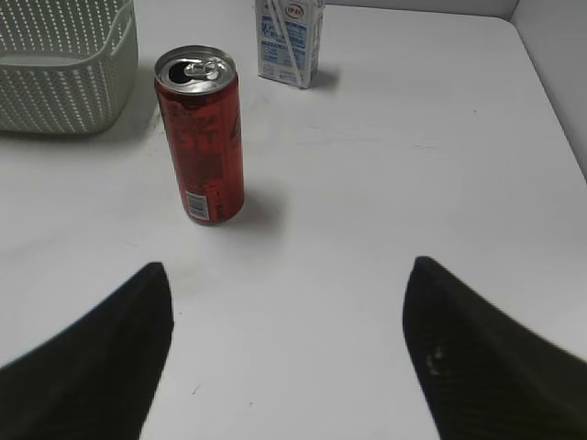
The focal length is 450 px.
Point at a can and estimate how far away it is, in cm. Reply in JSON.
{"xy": [196, 78], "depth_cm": 28.9}
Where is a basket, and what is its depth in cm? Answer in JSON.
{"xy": [68, 50], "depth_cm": 52.0}
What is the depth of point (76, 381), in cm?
6.9
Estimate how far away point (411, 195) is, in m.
0.415
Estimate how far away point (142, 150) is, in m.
0.436
